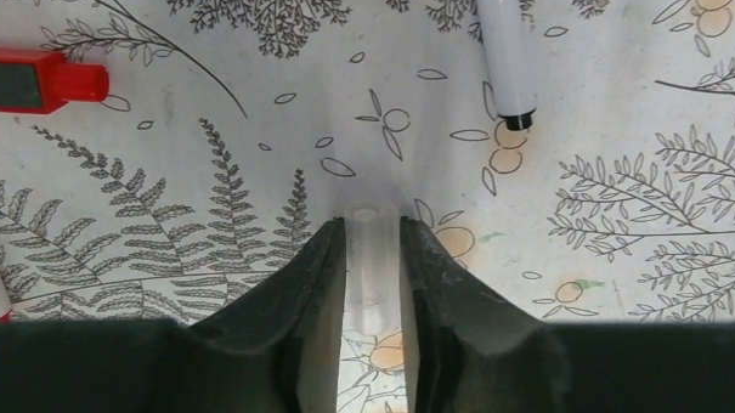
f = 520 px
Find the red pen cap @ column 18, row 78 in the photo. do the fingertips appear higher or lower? lower
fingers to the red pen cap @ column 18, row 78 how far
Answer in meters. 0.09 m
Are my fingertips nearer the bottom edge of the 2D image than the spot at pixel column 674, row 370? no
